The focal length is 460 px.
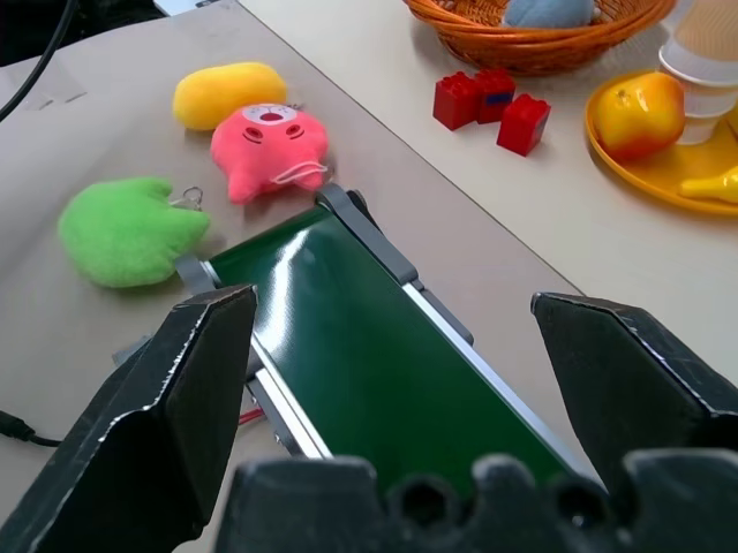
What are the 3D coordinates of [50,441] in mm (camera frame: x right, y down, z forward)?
(-180, 98, 255)

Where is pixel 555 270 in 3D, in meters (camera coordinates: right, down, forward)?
(0.140, -0.001, 0.335)

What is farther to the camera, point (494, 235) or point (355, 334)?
point (494, 235)

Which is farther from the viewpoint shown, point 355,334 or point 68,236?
point 68,236

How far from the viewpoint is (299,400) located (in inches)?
8.29

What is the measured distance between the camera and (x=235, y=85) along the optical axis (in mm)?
413

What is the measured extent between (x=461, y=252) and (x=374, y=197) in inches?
3.50

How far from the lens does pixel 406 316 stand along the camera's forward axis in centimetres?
23.8

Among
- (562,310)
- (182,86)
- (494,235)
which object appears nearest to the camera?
(562,310)

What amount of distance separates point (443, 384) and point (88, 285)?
10.51 inches

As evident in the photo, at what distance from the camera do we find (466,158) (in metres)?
0.409

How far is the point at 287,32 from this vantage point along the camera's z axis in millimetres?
558

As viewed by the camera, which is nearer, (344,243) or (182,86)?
(344,243)

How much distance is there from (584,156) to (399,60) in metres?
0.232

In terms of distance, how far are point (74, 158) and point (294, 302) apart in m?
0.311

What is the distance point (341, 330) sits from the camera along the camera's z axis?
0.764 ft

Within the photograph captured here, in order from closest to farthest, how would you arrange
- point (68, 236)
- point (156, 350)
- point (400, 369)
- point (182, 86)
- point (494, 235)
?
point (156, 350), point (400, 369), point (68, 236), point (494, 235), point (182, 86)

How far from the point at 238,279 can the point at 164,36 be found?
46.2cm

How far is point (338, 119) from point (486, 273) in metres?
0.222

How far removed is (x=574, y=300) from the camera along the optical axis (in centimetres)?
8.9

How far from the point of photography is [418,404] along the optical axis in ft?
0.686

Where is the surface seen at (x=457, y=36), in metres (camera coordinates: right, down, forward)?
(0.088, -0.226, 0.436)

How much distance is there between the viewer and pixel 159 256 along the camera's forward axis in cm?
30.3
